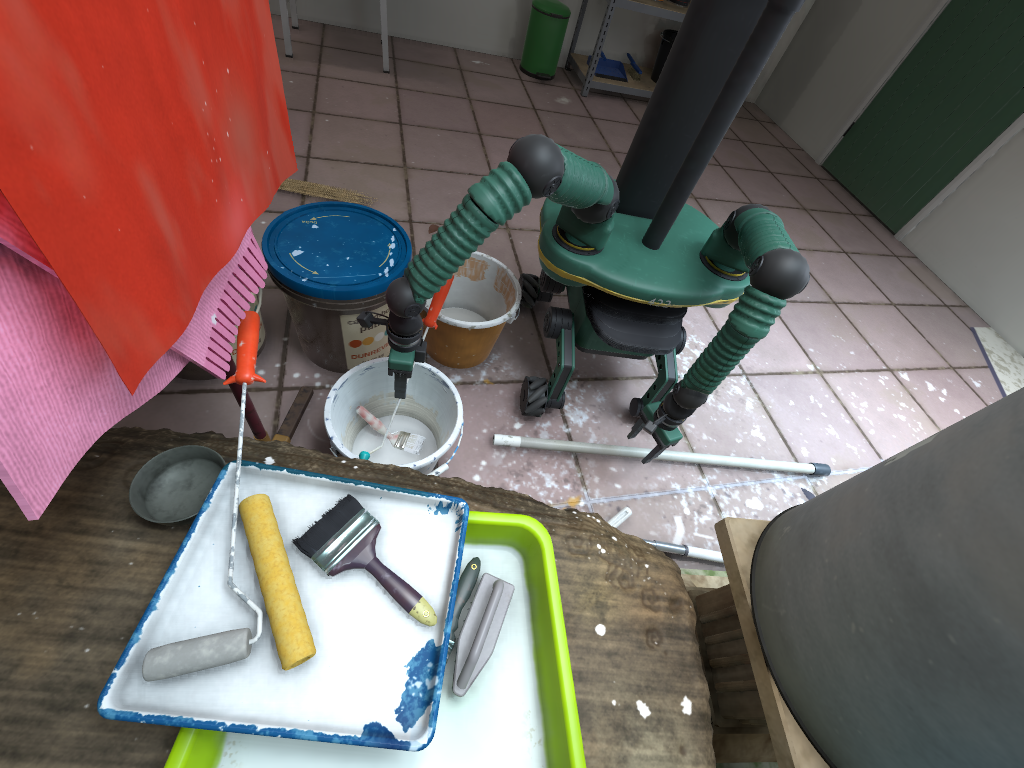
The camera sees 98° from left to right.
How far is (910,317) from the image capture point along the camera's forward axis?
216.9 centimetres

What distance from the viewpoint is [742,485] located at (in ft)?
4.466

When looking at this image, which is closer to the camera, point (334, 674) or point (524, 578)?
point (334, 674)

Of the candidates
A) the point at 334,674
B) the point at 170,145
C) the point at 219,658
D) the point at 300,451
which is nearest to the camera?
the point at 170,145

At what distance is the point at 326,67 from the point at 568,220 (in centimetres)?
220.6

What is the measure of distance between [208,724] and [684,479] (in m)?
1.202

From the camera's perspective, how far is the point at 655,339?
1.116 metres

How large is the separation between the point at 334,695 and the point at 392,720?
75 mm

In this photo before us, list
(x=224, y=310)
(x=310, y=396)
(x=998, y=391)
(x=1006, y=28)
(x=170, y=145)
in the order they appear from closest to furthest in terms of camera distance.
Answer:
1. (x=170, y=145)
2. (x=224, y=310)
3. (x=310, y=396)
4. (x=998, y=391)
5. (x=1006, y=28)

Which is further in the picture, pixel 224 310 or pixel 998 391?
pixel 998 391

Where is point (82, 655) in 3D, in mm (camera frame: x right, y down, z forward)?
(-545, 345, 562)

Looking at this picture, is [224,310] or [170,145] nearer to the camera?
[170,145]

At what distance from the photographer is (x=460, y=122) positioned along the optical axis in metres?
2.351

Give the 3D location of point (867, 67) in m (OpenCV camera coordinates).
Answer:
(2.265, -2.017, 2.818)

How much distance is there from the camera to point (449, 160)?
2.103 meters

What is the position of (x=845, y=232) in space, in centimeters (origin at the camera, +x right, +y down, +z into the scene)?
(194.4, -88.3, 257.8)

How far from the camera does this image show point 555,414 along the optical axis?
1.364m

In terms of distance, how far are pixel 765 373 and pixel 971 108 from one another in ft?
6.992

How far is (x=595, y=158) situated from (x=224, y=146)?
91.41 inches

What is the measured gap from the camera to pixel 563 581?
743 millimetres

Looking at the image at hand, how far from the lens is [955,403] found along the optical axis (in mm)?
1837

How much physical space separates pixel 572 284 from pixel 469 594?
0.728 meters

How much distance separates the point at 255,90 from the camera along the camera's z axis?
54.5 cm
